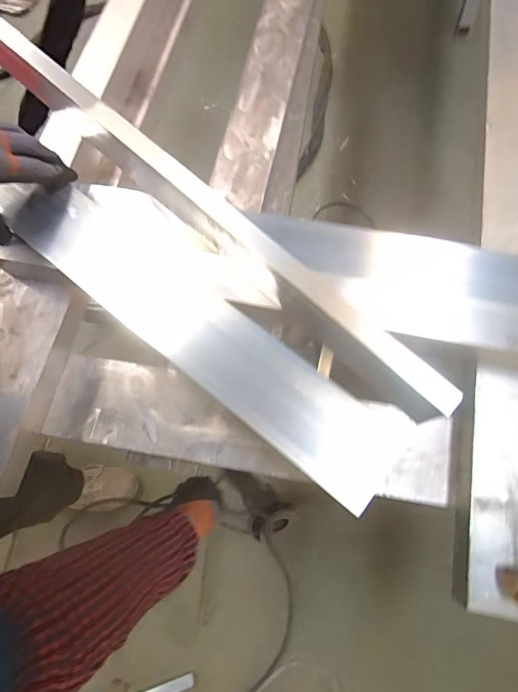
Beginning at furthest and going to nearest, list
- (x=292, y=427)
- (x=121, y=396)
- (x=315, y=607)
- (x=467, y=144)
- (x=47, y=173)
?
(x=467, y=144), (x=315, y=607), (x=121, y=396), (x=47, y=173), (x=292, y=427)

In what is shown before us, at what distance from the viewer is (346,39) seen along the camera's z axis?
163.7cm

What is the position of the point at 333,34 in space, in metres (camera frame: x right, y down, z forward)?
(0.301, -1.232, 1.552)

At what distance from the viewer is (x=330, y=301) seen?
0.350 meters

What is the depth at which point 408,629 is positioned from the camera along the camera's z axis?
104.7 centimetres

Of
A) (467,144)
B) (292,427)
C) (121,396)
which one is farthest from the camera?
(467,144)

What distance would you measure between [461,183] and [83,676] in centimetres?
160.0

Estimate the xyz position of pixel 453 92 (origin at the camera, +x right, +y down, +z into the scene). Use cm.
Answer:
(75.4, -98.0, 150.3)

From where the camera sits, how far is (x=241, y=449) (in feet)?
1.599

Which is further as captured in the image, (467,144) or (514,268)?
(467,144)

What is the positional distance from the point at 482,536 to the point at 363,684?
86.4 cm

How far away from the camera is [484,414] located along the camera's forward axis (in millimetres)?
444

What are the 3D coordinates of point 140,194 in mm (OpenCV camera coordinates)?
(-148, -194, 526)

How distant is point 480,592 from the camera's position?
39.3 cm

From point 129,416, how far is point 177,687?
89.4 centimetres

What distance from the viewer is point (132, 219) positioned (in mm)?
506

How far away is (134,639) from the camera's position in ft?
3.600

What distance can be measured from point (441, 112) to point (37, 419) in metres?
1.701

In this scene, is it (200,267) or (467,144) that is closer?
(200,267)

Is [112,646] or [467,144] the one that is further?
[467,144]

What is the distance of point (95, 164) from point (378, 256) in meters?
0.397

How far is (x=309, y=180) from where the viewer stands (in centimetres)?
145.9

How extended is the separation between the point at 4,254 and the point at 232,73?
1474 mm
